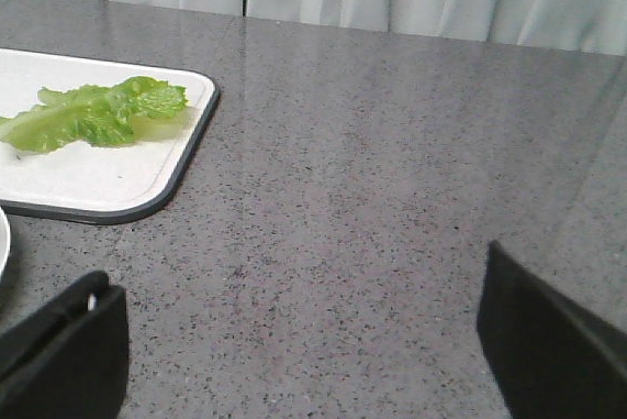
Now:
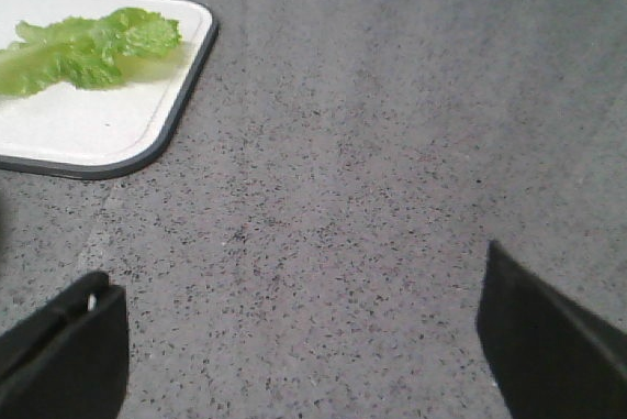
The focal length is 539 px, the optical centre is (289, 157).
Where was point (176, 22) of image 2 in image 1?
[183, 88]
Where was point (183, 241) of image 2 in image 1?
[188, 277]
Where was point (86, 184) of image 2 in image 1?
[99, 228]
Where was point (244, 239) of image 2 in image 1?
[243, 275]
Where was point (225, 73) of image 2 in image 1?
[226, 133]
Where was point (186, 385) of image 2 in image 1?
[190, 399]
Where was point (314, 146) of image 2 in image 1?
[307, 197]
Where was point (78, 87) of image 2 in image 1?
[93, 145]
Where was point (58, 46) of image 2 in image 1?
[76, 109]
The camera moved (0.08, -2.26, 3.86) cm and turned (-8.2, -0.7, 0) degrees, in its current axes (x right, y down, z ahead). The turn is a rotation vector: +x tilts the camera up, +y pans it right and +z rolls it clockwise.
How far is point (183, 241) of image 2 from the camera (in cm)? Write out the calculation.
Same point in image 1: (188, 277)
Lens distortion: small
Corrected for the turn = (188, 277) rotated by (8.2, 0.7, 0) degrees = (197, 198)
Parallax in y = 198 − 241 = -43 px
Pixels from centre = 198 − 157 = 41 px
Depth = (focal length × move down − pixels from centre × move ahead) / parallax = (539 × (-2.26) − 41 × 3.86) / (-43) = (-1218.14 − 158.26) / (-43) = -1376.4 / (-43) = 32.0 cm
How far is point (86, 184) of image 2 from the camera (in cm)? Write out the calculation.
Same point in image 1: (99, 228)
Lens distortion: small
Corrected for the turn = (99, 228) rotated by (8.2, 0.7, 0) degrees = (108, 150)
Parallax in y = 150 − 184 = -34 px
Pixels from centre = 150 − 157 = -7 px
Depth = (focal length × move down − pixels from centre × move ahead) / parallax = (539 × (-2.26) − (-7) × 3.86) / (-34) = (-1218.14 − (-27.02)) / (-34) = -1191.12 / (-34) = 35.0 cm
